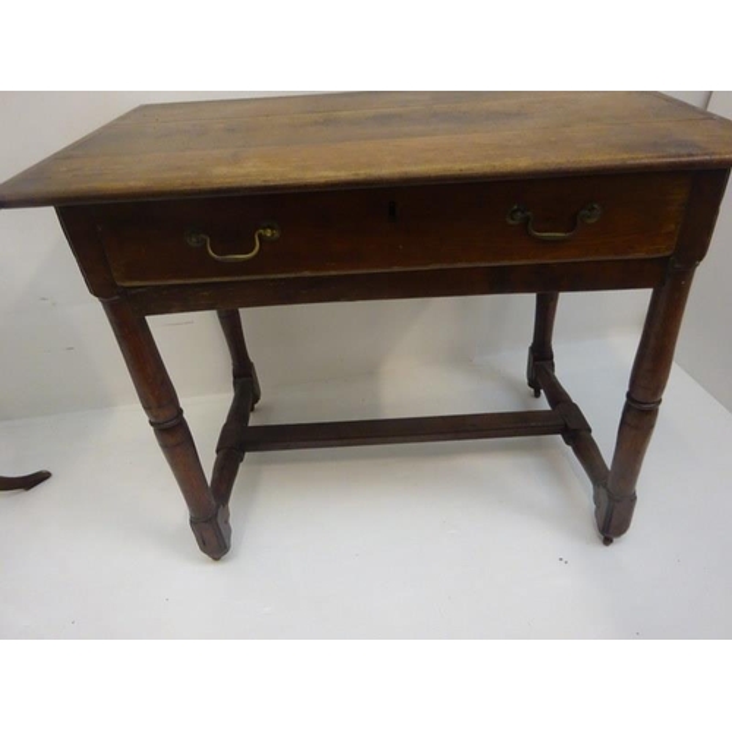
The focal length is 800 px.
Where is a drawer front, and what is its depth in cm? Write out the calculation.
Location: (396, 230)
Endpoints: (106, 243), (681, 213)
Size in pixels = √((681 − 106)² + (243 − 213)²) = 576 px
Physical size ≈ 67.6 cm
Depth = focal length × physical size ÷ size in pixels = 800 × 67.6 ÷ 576 = 93.9 cm
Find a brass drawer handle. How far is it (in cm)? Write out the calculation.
Location: (552, 236)
Endpoints: (510, 223), (599, 218)
Size in pixels = √((599 − 510)² + (223 − 218)²) = 89 px
Physical size ≈ 10.4 cm
Depth = focal length × physical size ÷ size in pixels = 800 × 10.4 ÷ 89 = 93.5 cm
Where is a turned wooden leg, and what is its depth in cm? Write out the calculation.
Location: (641, 404)
Endpoints: (606, 542), (677, 273)
Size in pixels = √((677 − 606)² + (542 − 273)²) = 278 px
Physical size ≈ 37.3 cm
Depth = focal length × physical size ÷ size in pixels = 800 × 37.3 ÷ 278 = 107.3 cm
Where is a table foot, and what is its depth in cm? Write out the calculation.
Location: (214, 533)
Endpoints: (211, 558), (218, 507)
Size in pixels = √((218 − 211)² + (558 − 507)²) = 51 px
Physical size ≈ 7.9 cm
Depth = focal length × physical size ÷ size in pixels = 800 × 7.9 ÷ 51 = 123.9 cm
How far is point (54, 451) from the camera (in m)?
1.542
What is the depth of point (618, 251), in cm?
94.9
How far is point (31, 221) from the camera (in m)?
1.413
